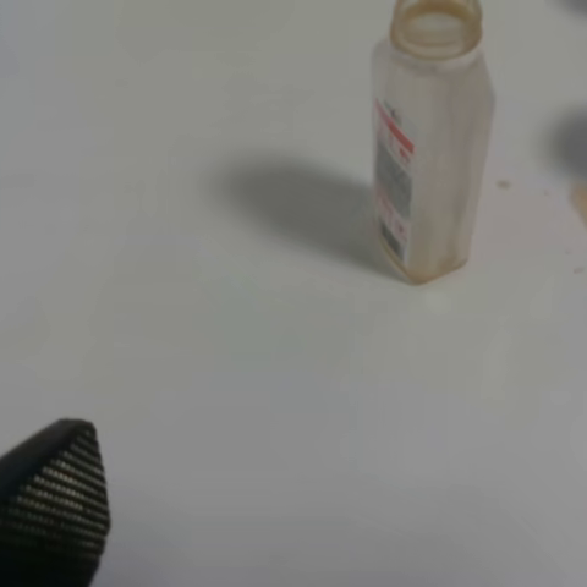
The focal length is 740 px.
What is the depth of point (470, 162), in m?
0.329
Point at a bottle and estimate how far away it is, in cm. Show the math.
Location: (428, 140)
Opposite edges: (376, 141), (488, 141)
Size in pixels = 488 − 376 = 112 px
Physical size ≈ 4.9 cm
Distance = focal length × physical size ÷ size in pixels = 740 × 4.9 ÷ 112 = 32.4 cm
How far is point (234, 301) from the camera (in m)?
0.385
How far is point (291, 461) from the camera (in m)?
0.328
